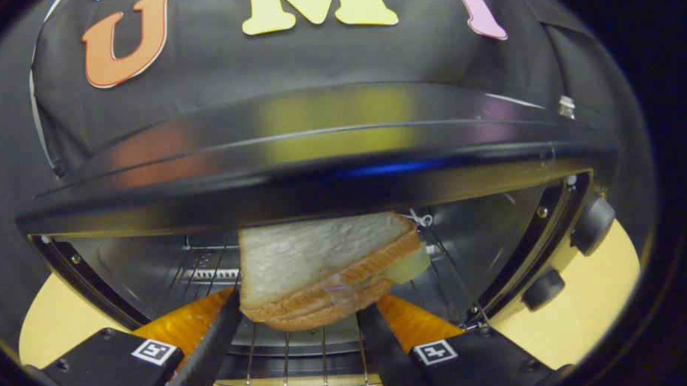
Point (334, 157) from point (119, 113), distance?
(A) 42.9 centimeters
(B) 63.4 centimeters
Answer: (B)
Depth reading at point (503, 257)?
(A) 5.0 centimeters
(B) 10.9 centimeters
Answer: (B)
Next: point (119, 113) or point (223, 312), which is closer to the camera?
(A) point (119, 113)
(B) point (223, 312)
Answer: (B)
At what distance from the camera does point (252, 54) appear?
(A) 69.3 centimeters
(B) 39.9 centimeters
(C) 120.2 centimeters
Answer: (B)
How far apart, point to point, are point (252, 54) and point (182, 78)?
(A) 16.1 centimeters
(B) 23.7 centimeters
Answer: (A)
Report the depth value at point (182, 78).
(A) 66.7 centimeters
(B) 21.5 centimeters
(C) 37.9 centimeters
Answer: (C)
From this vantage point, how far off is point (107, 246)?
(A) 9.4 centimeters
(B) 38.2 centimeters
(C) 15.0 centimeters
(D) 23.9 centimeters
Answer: (A)
